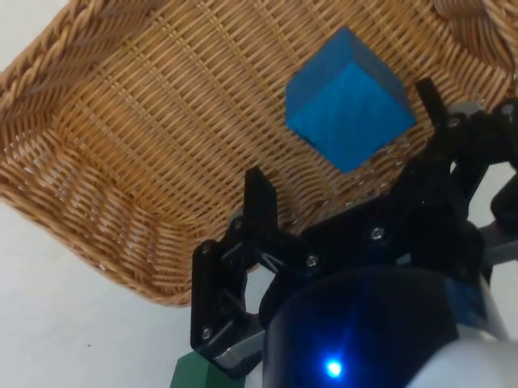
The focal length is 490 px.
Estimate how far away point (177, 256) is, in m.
0.37
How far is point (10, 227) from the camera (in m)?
0.42
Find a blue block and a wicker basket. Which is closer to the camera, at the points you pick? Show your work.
Blue block: at (348, 105), depth: about 25.6 cm
Wicker basket: at (141, 105), depth: about 32.3 cm
Comparison: 25.6 < 32.3
Closer: blue block
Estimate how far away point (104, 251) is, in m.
0.34
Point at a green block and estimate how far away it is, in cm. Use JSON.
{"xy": [195, 372], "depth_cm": 45.2}
